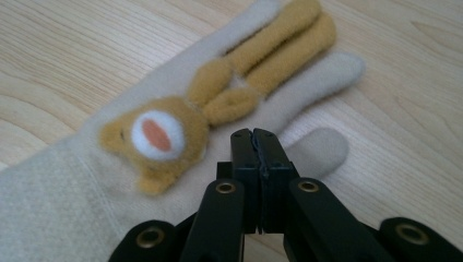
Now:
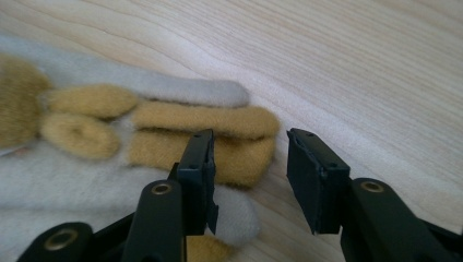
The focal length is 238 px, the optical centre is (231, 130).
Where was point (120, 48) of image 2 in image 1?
out of view
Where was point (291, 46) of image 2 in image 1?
[78, 60]
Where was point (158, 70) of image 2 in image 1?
out of view
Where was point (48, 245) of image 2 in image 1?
on the gripper
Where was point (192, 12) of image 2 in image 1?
out of view
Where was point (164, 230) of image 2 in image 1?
on the gripper
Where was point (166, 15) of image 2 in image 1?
out of view
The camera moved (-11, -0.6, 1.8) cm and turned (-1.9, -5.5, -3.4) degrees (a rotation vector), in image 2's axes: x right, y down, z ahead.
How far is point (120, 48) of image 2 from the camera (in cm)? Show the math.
Match in image 1: out of view, so can't triangulate
Depth ≈ 14.1 cm
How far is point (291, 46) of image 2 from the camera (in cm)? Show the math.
Match in image 1: (78, 60)
Lens distortion: small
Corrected for the turn = (78, 60) rotated by (1.9, 5.5, 3.4) degrees = (111, 47)
Disparity in x = 111 - 291 = -180 px
Pixels from centre = 111 - 231 = -120 px
Depth = (focal length · move right - pixels from centre · move ahead) / disparity = (238 · (-11) - (-120) · 1.8) / (-180) = (-2618 - (-216)) / (-180) = -2402 / (-180) = 13.3 cm
